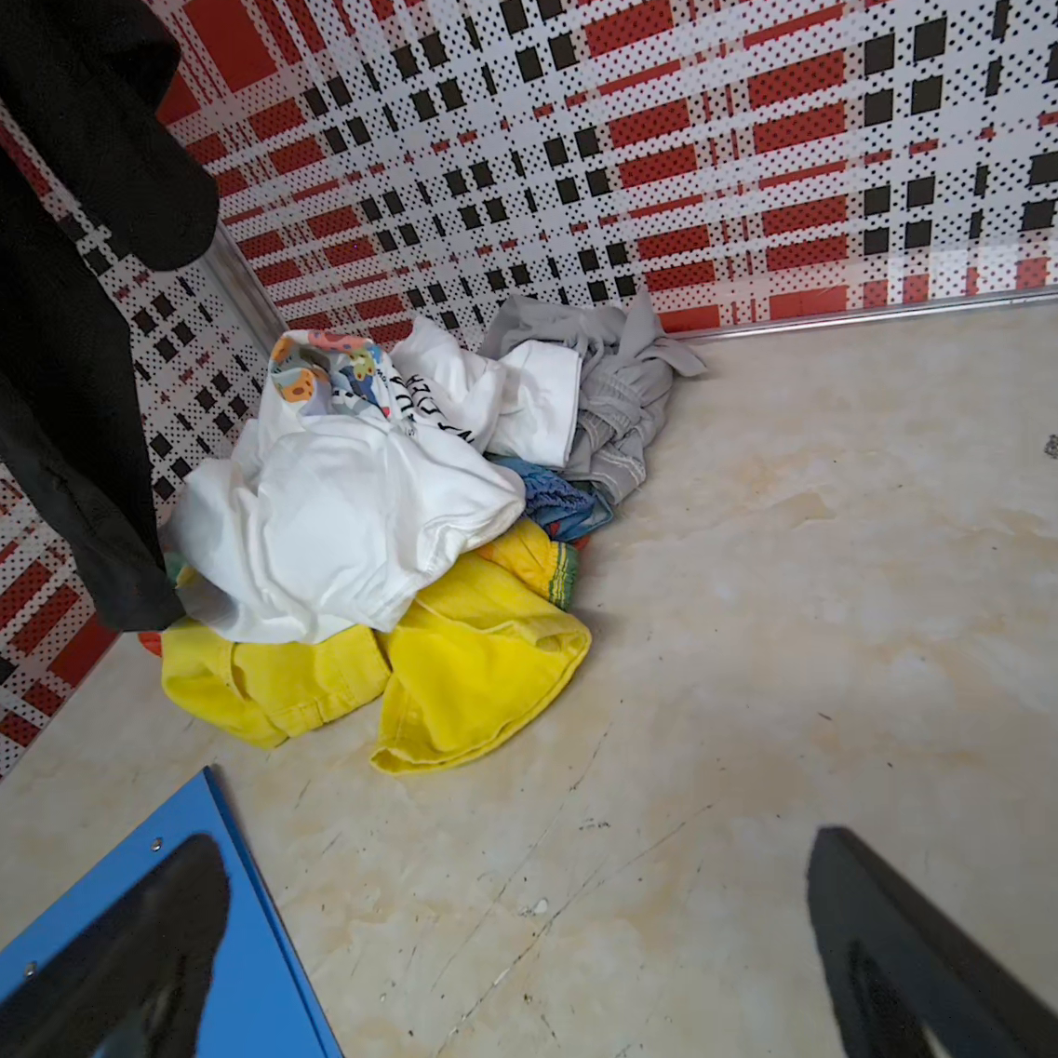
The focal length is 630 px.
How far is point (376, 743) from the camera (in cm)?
37.4
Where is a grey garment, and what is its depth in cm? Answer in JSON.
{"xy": [635, 360], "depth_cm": 48.6}
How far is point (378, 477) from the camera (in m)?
0.40
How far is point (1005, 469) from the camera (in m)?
0.38
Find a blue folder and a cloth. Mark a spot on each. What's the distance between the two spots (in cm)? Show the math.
Blue folder: pixel (262, 1035), depth ≈ 31.2 cm
Cloth: pixel (318, 527), depth ≈ 39.9 cm
Offset in the image plane ≈ 23.7 cm
Depth offset = 39.9 - 31.2 = 8.7 cm
Total distance = sqrt(offset in the image plane^2 + depth offset^2) = sqrt(23.7^2 + 8.7^2) = 25.2 cm
